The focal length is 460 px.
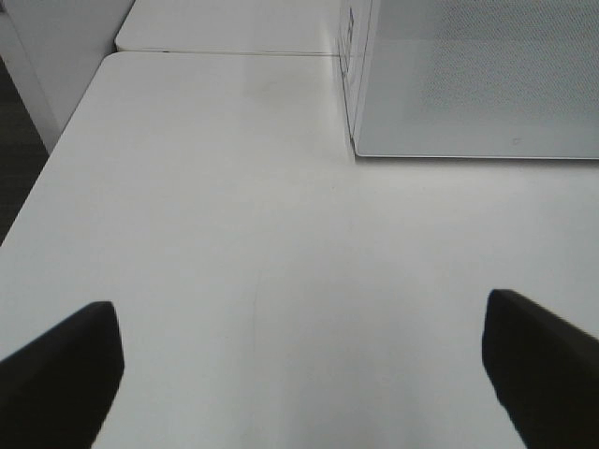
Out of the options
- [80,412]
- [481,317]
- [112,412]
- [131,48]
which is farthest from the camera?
[131,48]

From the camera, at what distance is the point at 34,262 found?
43.1cm

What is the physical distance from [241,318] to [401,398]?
0.142 metres

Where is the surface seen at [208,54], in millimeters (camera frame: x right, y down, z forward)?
(-132, -221, 687)

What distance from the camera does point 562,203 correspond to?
496 millimetres

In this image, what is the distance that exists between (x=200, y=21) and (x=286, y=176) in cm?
38.5

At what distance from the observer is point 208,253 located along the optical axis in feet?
1.448

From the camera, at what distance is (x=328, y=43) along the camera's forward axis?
0.718 metres

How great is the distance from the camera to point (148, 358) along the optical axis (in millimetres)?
370

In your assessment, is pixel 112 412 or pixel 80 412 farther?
pixel 112 412

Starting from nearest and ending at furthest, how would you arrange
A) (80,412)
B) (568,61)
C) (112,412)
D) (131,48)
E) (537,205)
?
(80,412), (112,412), (568,61), (537,205), (131,48)

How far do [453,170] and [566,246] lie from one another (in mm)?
137

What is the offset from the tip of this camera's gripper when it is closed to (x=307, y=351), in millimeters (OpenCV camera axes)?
(8, 88, 256)

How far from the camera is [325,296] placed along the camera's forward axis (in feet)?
1.351

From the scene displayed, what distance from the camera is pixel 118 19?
72.0 cm

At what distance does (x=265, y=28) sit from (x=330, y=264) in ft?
1.532

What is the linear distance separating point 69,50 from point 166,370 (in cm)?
42.1

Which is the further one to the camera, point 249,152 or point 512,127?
point 249,152

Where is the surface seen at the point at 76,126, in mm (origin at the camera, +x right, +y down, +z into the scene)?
(-270, -94, 568)

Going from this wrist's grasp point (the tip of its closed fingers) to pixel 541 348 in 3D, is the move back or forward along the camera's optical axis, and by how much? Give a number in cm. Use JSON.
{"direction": "back", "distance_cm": 2.5}

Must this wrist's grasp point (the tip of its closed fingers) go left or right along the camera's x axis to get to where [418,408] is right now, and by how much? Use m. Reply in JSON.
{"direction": "right", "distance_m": 0.091}

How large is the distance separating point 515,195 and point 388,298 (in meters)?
0.200

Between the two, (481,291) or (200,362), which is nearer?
(200,362)

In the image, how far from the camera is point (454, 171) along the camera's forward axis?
526 mm

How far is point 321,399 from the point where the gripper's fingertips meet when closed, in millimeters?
258

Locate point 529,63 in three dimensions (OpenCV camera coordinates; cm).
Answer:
(21.7, -13.2, 43.7)

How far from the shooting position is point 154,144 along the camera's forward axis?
54.8cm
